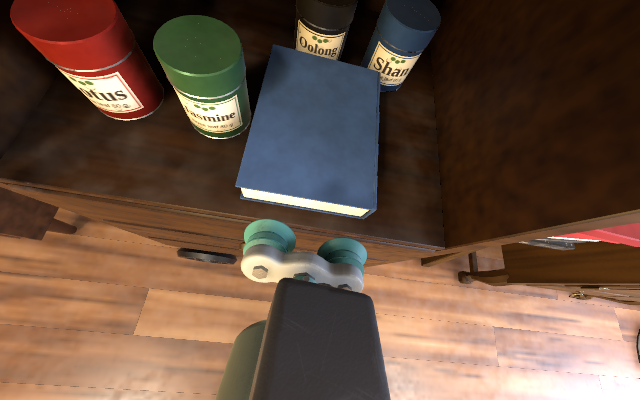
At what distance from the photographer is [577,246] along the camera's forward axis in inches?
22.33

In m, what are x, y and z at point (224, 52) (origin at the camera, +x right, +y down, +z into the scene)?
(-0.081, -0.125, 0.198)

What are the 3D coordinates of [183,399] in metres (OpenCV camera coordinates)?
(-0.380, 0.555, 0.650)

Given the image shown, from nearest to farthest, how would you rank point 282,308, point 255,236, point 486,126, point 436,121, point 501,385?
point 282,308 → point 255,236 → point 486,126 → point 436,121 → point 501,385

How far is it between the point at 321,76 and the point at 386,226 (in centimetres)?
19.5

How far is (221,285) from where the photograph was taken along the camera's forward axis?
760mm

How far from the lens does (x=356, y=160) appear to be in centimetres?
25.2

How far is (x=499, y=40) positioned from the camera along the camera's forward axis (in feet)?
0.82

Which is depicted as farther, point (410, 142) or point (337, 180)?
point (410, 142)

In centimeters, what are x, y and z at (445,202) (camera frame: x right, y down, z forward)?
(15.7, 0.3, 29.2)

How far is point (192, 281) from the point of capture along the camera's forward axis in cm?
74.8

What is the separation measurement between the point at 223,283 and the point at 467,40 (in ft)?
2.74

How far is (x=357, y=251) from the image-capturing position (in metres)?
0.15

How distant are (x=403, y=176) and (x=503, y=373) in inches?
39.44

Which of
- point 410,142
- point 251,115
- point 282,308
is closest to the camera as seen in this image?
point 282,308

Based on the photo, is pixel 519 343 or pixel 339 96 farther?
pixel 519 343

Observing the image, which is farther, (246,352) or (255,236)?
(255,236)

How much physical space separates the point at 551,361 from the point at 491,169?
3.763ft

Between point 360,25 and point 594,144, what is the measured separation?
354 mm

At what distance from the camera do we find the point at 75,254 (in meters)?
0.71

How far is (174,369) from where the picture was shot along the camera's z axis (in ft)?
2.19

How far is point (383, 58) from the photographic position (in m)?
0.30

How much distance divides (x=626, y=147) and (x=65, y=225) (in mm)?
1092
